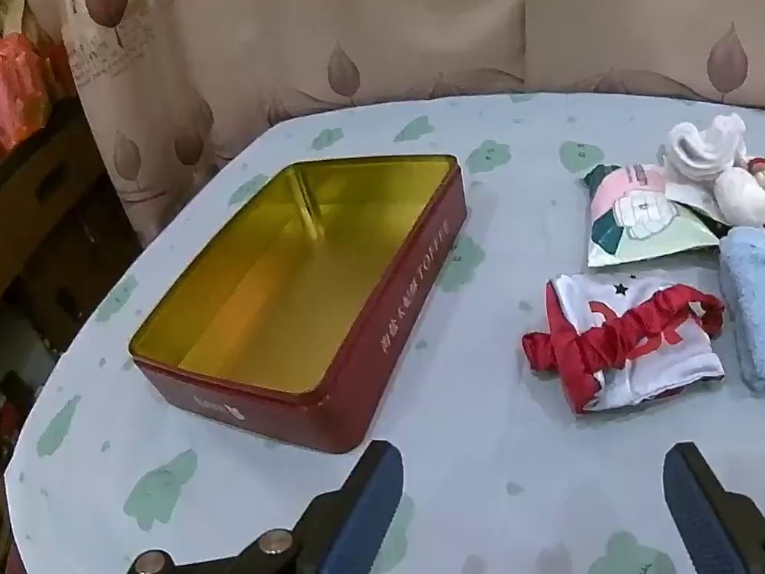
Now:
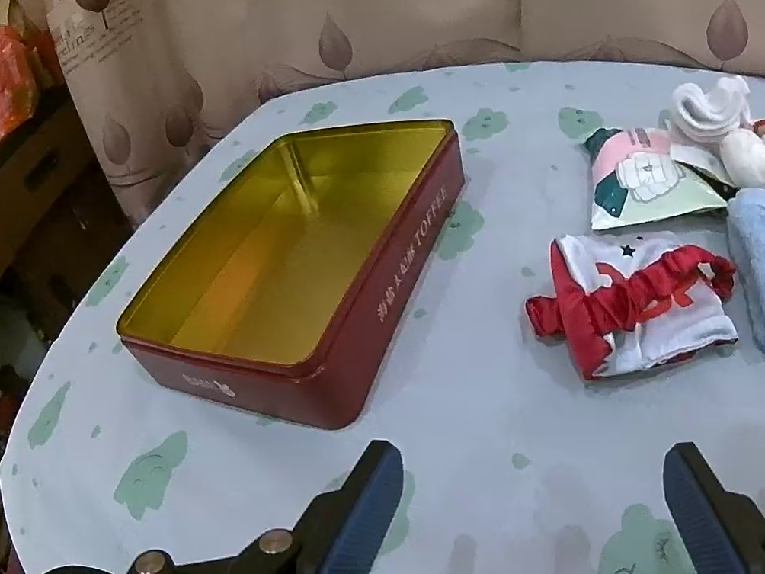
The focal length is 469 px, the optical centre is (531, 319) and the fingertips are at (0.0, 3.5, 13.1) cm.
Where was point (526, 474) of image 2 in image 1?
[518, 500]
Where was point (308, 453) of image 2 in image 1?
[312, 475]
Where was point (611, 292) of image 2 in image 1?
[601, 332]
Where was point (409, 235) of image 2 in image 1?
[413, 269]
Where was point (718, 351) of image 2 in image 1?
[705, 387]
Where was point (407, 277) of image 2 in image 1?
[410, 310]
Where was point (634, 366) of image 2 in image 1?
[623, 401]
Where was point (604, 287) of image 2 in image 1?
[595, 327]
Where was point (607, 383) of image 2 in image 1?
[597, 417]
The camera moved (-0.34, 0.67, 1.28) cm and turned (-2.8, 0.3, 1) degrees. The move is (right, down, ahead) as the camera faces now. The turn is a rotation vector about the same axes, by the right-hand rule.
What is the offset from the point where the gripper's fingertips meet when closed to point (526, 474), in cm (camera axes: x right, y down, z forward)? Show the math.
In image 1: (518, 500)
Lens distortion: small
Without the rotation = (518, 500) rotated by (2.8, -0.3, -1) degrees = (519, 474)
Parallax in x = 519 - 526 = -7 px, too small to triangulate
Estimated depth ≈ 19.4 cm
Right of the camera ≈ -0.2 cm
Down from the camera ≈ 6.7 cm
Offset = (right, down, depth) - fingertips = (-0.2, 6.7, 19.4) - (0.0, 3.5, 13.1) = (-0.2, 3.2, 6.3) cm
Between the fingers? no
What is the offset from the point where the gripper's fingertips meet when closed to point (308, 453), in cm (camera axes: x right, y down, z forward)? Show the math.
In image 1: (312, 475)
Lens distortion: too large to triangulate
Estimated depth ≈ 20.4 cm
Right of the camera ≈ -10.9 cm
Down from the camera ≈ 6.6 cm
Offset = (right, down, depth) - fingertips = (-10.9, 6.6, 20.4) - (0.0, 3.5, 13.1) = (-10.9, 3.1, 7.3) cm
Between the fingers? no
